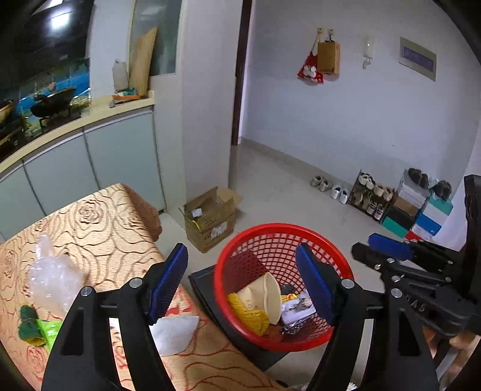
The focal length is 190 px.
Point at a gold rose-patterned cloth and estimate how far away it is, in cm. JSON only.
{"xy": [109, 231], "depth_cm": 24.4}
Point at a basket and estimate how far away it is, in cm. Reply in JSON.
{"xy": [266, 247], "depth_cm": 32.1}
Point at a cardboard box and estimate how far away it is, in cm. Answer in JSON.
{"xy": [207, 230], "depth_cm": 94.9}
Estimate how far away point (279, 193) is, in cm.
154.1
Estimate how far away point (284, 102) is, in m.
1.727
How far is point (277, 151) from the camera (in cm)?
207.0
